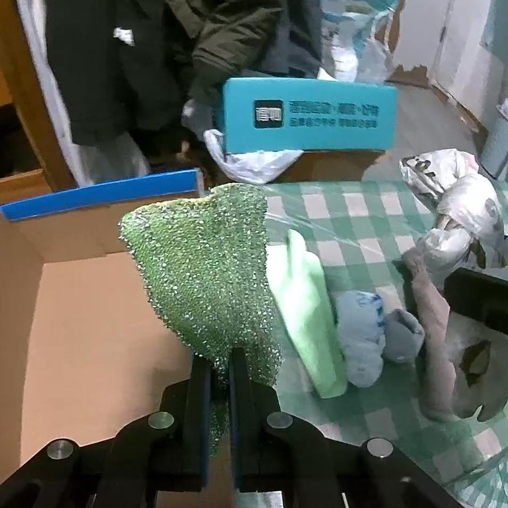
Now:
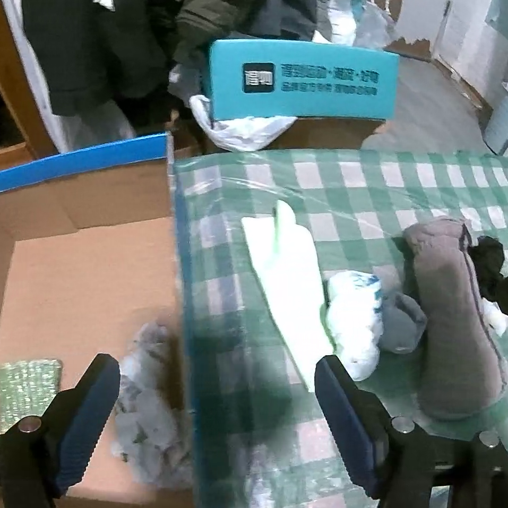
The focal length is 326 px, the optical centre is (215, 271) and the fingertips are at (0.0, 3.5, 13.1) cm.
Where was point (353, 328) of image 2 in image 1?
[359, 340]
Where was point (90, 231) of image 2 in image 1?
[118, 256]
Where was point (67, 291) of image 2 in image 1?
[95, 311]
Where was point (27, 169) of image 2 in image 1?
[63, 196]
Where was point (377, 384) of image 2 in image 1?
[381, 390]
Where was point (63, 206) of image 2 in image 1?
[94, 232]
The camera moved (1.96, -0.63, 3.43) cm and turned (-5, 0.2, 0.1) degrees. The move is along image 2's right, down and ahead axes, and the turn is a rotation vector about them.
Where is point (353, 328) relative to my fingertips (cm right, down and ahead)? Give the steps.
Same point in image 1: (359, 340)
Lens distortion: too large to triangulate
Estimated depth ≈ 24.3 cm
Right of the camera ≈ 11.2 cm
Down from the camera ≈ 4.5 cm
From the fingertips = (right, down, depth) − fingertips = (11.2, 4.5, 24.3) − (0.0, 3.5, 13.1) = (11.2, 1.0, 11.2) cm
Is that point where the fingertips would close? no
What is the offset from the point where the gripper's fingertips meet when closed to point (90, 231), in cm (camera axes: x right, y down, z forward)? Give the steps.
Same point in image 1: (118, 256)
Lens distortion: too large to triangulate
Estimated depth ≈ 34.0 cm
Right of the camera ≈ -13.8 cm
Down from the camera ≈ -4.4 cm
From the fingertips = (right, down, depth) − fingertips = (-13.8, -4.4, 34.0) − (0.0, 3.5, 13.1) = (-13.8, -7.9, 20.9) cm
Is that point where the fingertips would close? no
